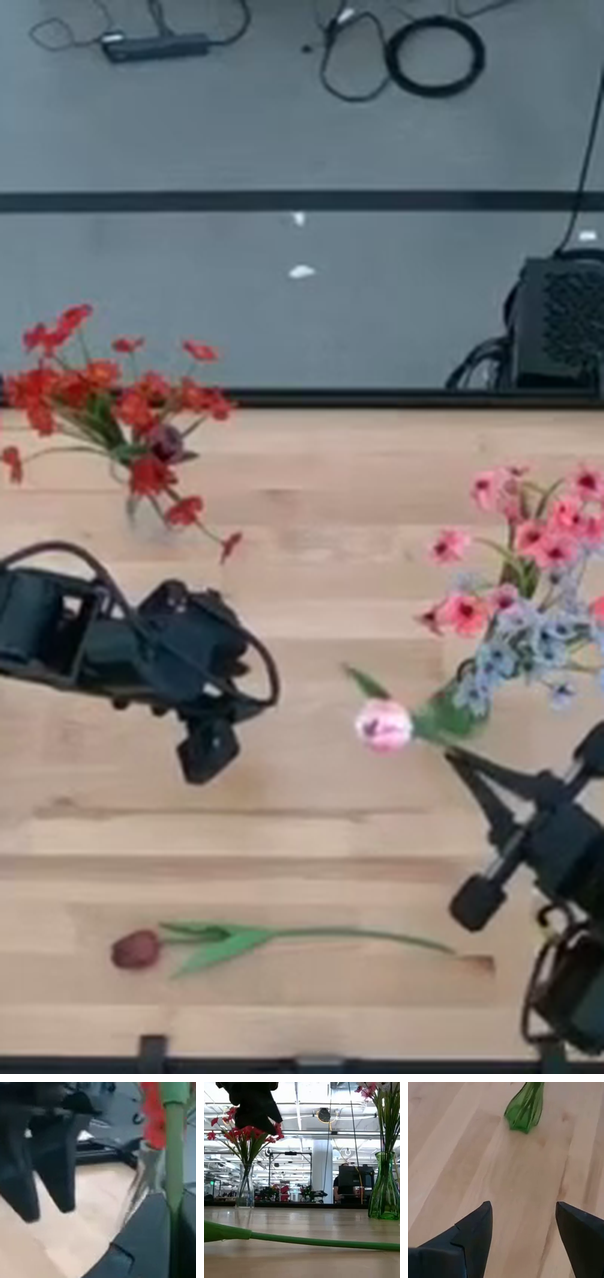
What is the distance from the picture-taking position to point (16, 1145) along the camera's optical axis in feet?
0.900

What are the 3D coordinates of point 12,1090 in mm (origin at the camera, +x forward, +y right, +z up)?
(282, -57, 61)

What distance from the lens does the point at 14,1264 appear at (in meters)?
0.514

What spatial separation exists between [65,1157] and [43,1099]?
4.8cm

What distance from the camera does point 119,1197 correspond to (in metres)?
0.720

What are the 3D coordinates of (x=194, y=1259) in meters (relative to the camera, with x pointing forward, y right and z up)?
(0.082, 0.019, -0.015)

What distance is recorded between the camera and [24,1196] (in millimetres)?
279

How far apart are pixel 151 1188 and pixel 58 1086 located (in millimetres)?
274

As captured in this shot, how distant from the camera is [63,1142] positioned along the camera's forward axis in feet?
1.068

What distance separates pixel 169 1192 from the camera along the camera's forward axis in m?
0.103

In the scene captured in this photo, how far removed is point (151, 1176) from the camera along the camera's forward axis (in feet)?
1.793

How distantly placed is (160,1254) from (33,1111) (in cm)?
25.3

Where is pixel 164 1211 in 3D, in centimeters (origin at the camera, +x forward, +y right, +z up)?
(9.2, 1.5, -0.7)

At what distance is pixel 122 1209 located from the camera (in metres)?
0.666

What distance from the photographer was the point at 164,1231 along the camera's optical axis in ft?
0.269
